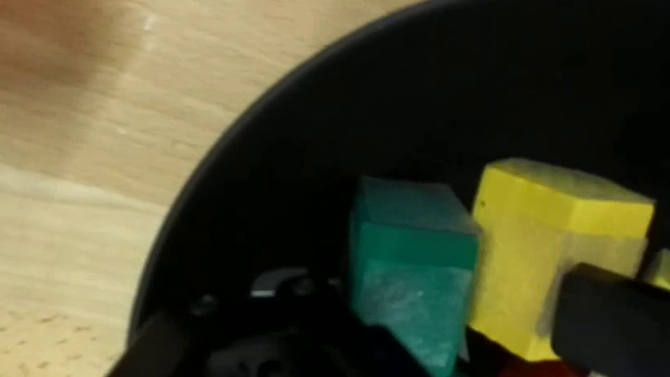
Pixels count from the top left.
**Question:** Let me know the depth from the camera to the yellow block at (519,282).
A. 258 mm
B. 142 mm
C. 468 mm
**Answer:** B.

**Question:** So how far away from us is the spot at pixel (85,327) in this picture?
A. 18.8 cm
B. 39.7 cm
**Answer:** A.

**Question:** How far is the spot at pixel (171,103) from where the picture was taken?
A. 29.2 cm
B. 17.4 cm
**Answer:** B.

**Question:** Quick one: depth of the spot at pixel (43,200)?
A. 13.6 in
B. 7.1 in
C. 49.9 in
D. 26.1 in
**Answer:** B.

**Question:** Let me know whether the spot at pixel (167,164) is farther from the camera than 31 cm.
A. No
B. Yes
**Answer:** A.

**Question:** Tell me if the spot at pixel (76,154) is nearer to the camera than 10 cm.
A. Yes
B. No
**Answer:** B.

